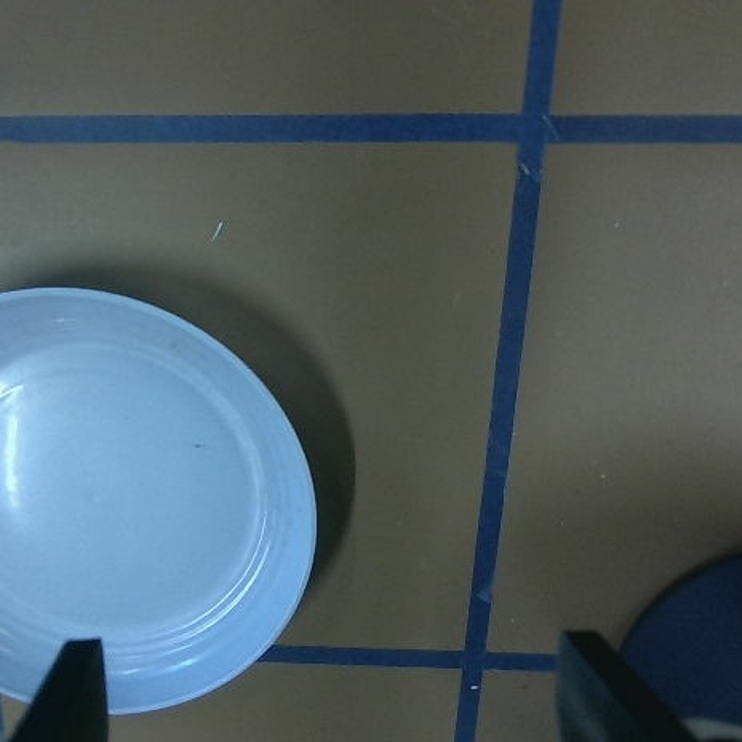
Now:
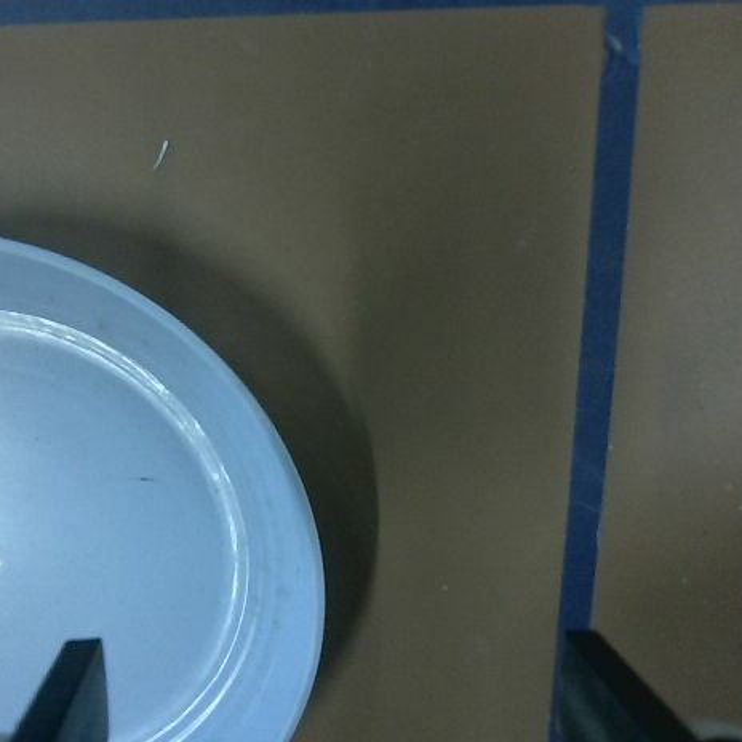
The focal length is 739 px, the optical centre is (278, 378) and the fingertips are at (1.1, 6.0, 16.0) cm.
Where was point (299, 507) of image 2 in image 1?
[302, 469]
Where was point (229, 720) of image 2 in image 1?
[250, 606]
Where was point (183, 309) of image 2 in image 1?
[228, 336]
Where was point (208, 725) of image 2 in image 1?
[236, 609]
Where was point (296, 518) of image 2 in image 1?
[299, 476]
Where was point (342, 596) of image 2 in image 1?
[329, 526]
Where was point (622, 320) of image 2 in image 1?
[524, 350]
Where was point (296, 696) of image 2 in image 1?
[295, 591]
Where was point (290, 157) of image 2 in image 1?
[304, 236]
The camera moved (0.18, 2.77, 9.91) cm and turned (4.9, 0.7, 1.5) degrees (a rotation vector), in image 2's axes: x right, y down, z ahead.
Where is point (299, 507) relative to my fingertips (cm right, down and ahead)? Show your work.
Match in image 1: (302, 469)
Lens distortion: small
Without the rotation = (302, 469) rotated by (-4.9, -0.7, -1.5) degrees = (296, 533)
Parallax in y = 533 - 507 = 26 px
Pixels from centre = 533 - 378 = 155 px
Depth = (focal length * move down - pixels from centre * move ahead) / parallax = (739 * 2.77 - 155 * 9.91) / 26 = (2047.03 - 1536.05) / 26 = 510.98 / 26 = 19.7 cm
Right of the camera = (x - centre x) * depth / focal length = (299 - 278) * 19.7 / 739 = 0.6 cm
Down from the camera = (y - centre y) * depth / focal length = (507 - 378) * 19.7 / 739 = 3.4 cm
Offset = (right, down, depth) - fingertips = (0.6, 3.4, 19.7) - (1.1, 6.0, 16.0) = (-0.5, -2.6, 3.7) cm
If I closed now, would that point be between the fingertips? no
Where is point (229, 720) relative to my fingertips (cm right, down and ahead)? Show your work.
Match in image 1: (250, 606)
Lens distortion: small
Without the rotation = (250, 606) rotated by (-4.9, -0.7, -1.5) degrees = (247, 678)
Parallax in y = 678 - 720 = -42 px
Pixels from centre = 678 - 378 = 300 px
Depth = (focal length * move down - pixels from centre * move ahead) / parallax = (739 * 2.77 - 300 * 9.91) / (-42) = (2047.03 - 2973) / (-42) = -925.97 / (-42) = 22.0 cm
Right of the camera = (x - centre x) * depth / focal length = (229 - 278) * 22.0 / 739 = -1.5 cm
Down from the camera = (y - centre y) * depth / focal length = (720 - 378) * 22.0 / 739 = 10.2 cm
Offset = (right, down, depth) - fingertips = (-1.5, 10.2, 22.0) - (1.1, 6.0, 16.0) = (-2.6, 4.2, 6.0) cm
If I closed now, would that point be between the fingertips? no
